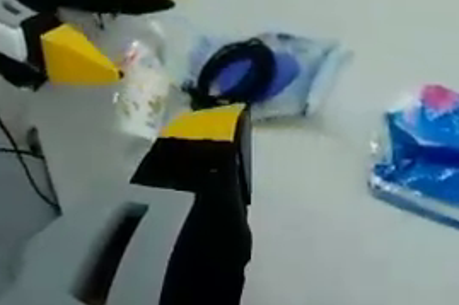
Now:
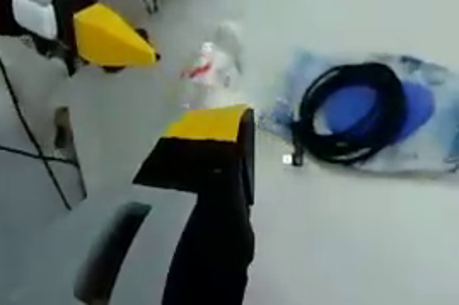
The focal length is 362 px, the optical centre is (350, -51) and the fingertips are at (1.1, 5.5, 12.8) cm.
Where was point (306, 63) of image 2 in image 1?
[205, 46]
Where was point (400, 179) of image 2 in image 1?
[268, 127]
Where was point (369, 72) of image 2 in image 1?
[250, 48]
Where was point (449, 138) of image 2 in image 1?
[303, 92]
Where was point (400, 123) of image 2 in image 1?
[268, 83]
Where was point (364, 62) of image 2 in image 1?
[247, 39]
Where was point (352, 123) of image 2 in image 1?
[233, 85]
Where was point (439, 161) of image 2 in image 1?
[294, 108]
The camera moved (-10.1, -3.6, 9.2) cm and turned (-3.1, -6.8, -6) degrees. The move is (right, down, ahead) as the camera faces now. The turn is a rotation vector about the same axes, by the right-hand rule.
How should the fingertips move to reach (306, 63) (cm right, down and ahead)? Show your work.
In image 1: (205, 46)
Lens distortion: too large to triangulate
Depth by eye ≈ 36.8 cm
Right of the camera ≈ -4.7 cm
Down from the camera ≈ 12.1 cm
Offset = (right, down, depth) − fingertips = (-4.7, 12.1, 36.8) − (1.1, 5.5, 12.8) = (-5.8, 6.6, 24.0) cm
Between the fingers? no
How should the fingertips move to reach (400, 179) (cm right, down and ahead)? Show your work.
In image 1: (268, 127)
Lens distortion: too large to triangulate
Depth by eye ≈ 25.0 cm
Right of the camera ≈ 4.0 cm
Down from the camera ≈ 18.9 cm
Offset = (right, down, depth) − fingertips = (4.0, 18.9, 25.0) − (1.1, 5.5, 12.8) = (2.9, 13.4, 12.2) cm
Between the fingers? no
